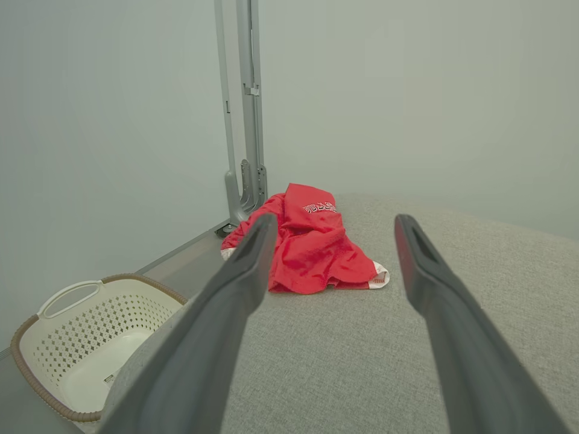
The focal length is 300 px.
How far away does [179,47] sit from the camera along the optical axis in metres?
0.71

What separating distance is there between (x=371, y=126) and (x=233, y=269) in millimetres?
804

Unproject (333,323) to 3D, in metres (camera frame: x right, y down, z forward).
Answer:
(0.044, 0.104, 0.288)

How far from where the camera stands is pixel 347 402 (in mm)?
228

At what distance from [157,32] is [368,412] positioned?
2.575ft

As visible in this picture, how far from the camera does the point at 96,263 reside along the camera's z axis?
0.71m

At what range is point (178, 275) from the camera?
0.90 metres

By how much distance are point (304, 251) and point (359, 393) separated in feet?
0.51

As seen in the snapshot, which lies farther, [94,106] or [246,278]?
[94,106]

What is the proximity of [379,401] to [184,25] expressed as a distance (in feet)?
2.71

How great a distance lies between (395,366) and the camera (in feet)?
0.80

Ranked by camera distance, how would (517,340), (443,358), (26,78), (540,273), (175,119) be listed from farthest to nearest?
(175,119)
(26,78)
(540,273)
(517,340)
(443,358)

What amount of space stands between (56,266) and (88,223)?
0.10 m

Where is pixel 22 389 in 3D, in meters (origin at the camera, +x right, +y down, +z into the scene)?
(-0.500, 0.325, 0.591)

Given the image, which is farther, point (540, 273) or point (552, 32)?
point (552, 32)

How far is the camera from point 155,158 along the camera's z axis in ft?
2.47

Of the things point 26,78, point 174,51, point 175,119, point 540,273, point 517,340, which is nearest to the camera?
point 517,340

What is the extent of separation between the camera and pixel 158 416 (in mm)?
53

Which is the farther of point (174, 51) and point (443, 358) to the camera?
point (174, 51)

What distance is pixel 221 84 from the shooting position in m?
0.84

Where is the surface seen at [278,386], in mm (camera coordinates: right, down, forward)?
(-9, 138, 246)

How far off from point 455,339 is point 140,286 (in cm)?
69.9

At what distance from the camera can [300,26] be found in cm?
78.8
